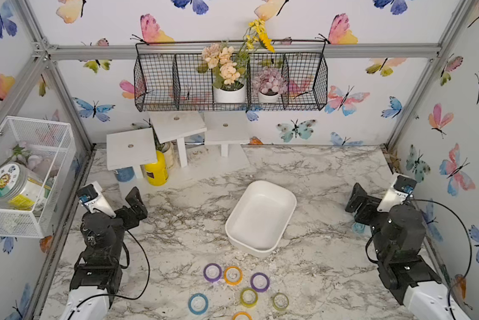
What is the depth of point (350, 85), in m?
1.082
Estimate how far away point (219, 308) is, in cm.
85.3
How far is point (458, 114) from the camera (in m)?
0.943
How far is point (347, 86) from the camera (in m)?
1.082
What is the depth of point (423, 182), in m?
1.082
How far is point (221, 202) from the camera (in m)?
1.077
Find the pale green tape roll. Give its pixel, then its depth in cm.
(280, 300), 86.4 cm
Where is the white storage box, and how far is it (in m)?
(259, 222), 1.024 m
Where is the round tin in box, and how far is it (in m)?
(11, 180), 0.642 m
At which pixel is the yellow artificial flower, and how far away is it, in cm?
(260, 34), 82.8 cm
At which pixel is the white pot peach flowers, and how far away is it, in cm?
(227, 65), 82.2 cm
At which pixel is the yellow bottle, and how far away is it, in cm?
(156, 174), 104.0 cm
